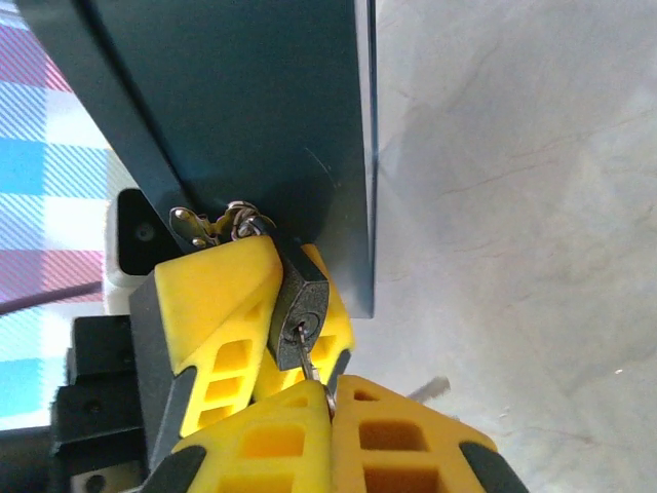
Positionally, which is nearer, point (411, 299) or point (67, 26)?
point (67, 26)

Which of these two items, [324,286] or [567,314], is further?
[567,314]

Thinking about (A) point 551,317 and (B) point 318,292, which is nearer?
(B) point 318,292

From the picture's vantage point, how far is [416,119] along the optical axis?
9.43 inches

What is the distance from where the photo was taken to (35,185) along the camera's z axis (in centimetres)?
64.6

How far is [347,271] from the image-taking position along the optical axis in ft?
0.537

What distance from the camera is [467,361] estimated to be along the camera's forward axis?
20.4 cm

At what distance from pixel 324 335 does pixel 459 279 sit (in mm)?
109

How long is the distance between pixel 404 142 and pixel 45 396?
2.353 feet

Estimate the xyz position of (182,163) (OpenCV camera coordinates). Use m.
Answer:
(-0.044, -0.026, 0.125)

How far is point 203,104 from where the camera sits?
0.107m

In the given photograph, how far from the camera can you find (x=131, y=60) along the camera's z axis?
98 mm

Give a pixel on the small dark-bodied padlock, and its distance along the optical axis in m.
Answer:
(301,300), 0.106 m

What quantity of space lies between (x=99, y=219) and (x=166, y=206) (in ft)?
2.106

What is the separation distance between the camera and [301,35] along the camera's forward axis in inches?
3.50

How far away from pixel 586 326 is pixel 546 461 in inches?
2.42

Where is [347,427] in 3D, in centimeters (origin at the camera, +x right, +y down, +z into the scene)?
(0.4, 3.0, 6.8)

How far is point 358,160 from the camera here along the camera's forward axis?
117 mm

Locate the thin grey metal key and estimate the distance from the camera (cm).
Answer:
(308, 361), 11.2 cm
